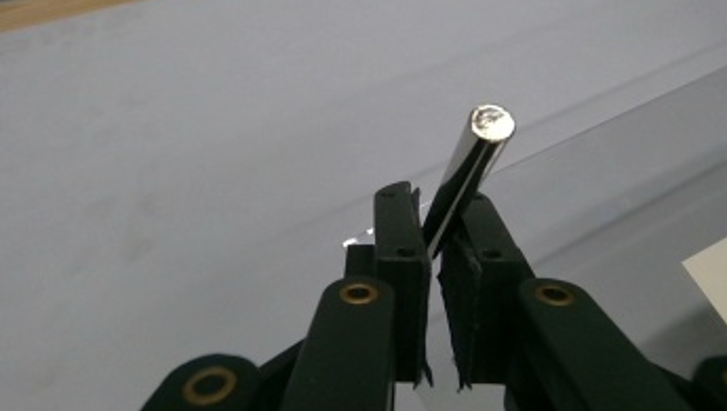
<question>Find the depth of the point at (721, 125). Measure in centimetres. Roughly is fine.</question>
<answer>25 centimetres, roughly.</answer>
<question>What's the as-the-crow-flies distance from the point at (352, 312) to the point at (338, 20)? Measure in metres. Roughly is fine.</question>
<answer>Somewhere around 0.27 metres.</answer>
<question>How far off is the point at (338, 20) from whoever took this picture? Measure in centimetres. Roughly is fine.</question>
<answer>Maybe 29 centimetres.</answer>
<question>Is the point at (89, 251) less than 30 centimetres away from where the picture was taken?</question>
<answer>yes</answer>
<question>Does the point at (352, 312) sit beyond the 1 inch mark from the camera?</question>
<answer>yes</answer>
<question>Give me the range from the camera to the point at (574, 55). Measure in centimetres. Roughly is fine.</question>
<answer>The camera is 28 centimetres from the point at (574, 55).</answer>
